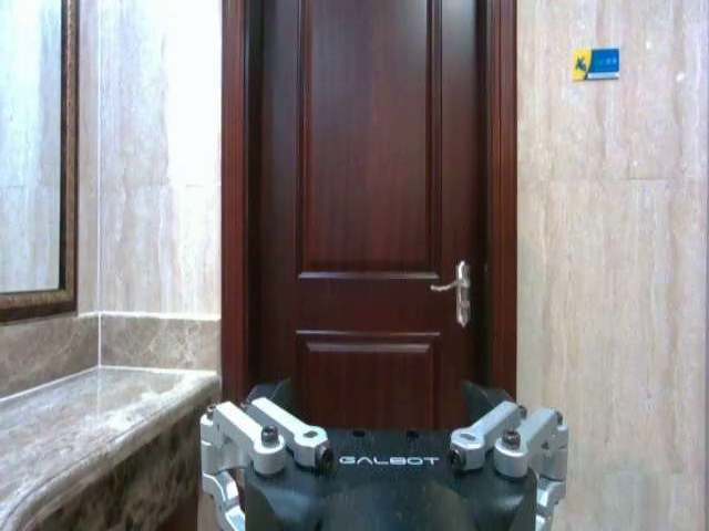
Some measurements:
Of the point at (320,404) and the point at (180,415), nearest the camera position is the point at (180,415).
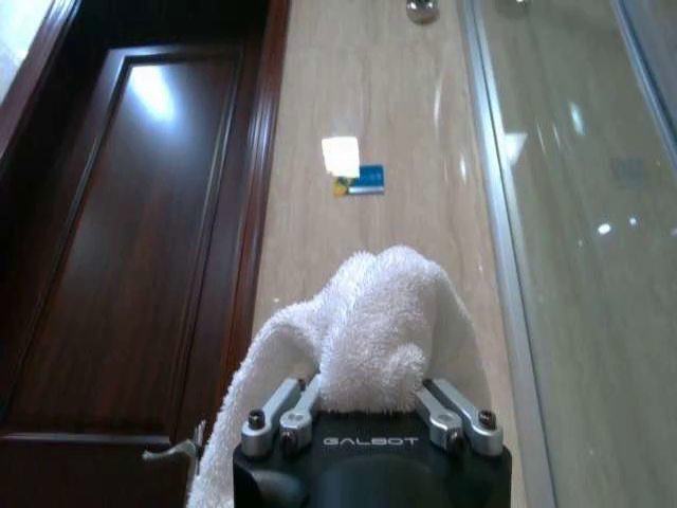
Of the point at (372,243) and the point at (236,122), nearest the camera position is the point at (372,243).
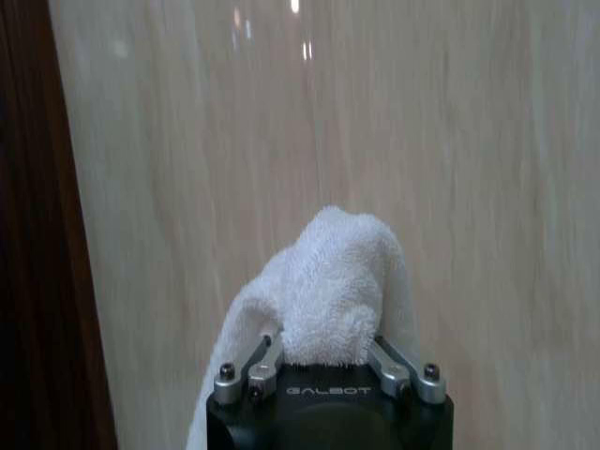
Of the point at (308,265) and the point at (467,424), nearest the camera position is the point at (308,265).
